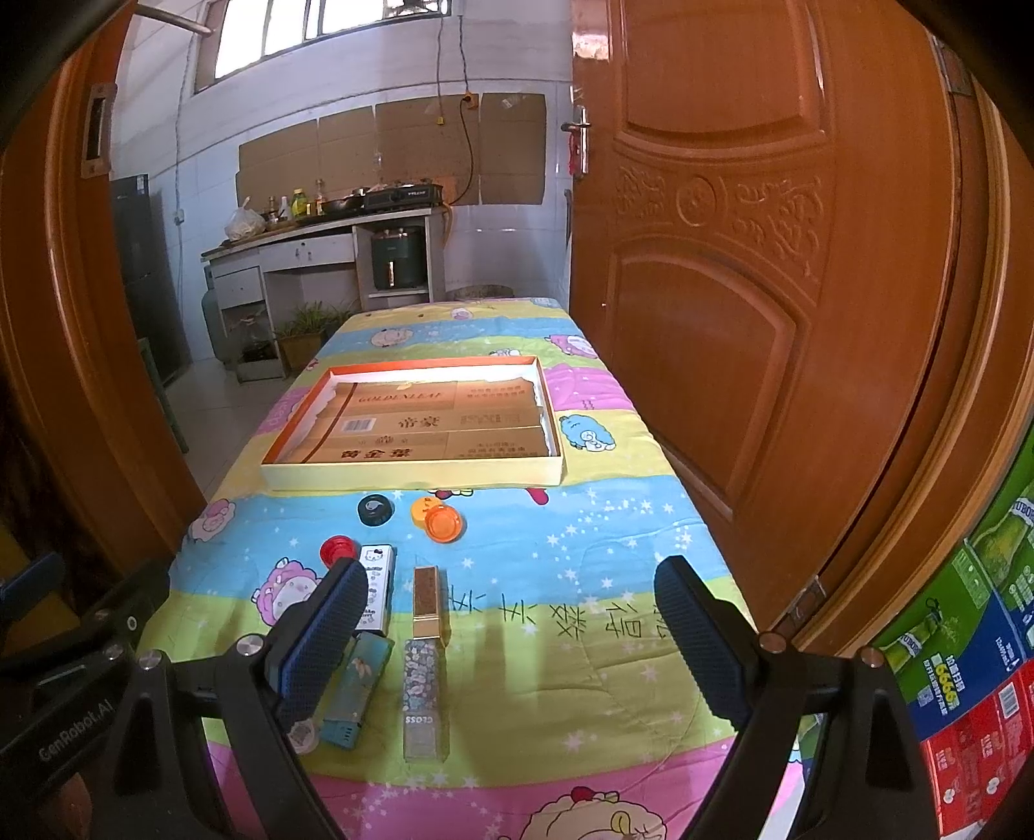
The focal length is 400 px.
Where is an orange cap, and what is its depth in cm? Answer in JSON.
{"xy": [443, 523], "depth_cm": 31.9}
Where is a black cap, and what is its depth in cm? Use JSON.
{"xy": [375, 508], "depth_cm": 33.1}
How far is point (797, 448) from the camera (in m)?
0.478
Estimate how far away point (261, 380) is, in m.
1.827
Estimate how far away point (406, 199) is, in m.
1.343
